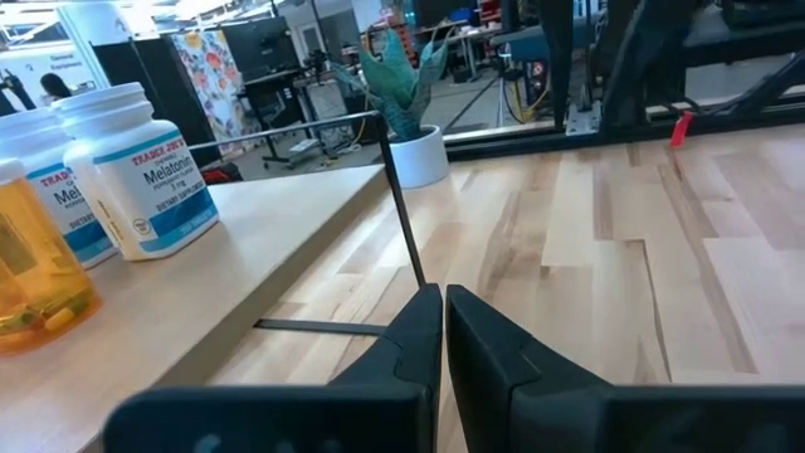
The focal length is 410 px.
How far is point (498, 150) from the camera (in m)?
0.67
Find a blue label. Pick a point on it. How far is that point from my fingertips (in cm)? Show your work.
Where the fingertips would meet: pixel (443, 301), depth ≈ 11.0 cm
Blue label: pixel (174, 224), depth ≈ 21.2 cm
Forward = object depth − fingertip depth = 21.2 − 11.0 = 10.2 cm
Right of the fingertips ≈ -13.2 cm
Down from the fingertips ≈ -2.2 cm
Total distance = √(forward² + right² + down²) = √(10.2² + (-13.2)² + (-2.2)²) = 16.8 cm
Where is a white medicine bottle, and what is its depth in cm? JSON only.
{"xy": [130, 162], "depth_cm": 19.2}
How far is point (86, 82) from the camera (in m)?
3.65
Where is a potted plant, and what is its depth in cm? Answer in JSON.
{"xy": [398, 86], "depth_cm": 59.0}
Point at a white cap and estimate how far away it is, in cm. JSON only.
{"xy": [13, 170], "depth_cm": 15.5}
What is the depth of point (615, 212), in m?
0.42
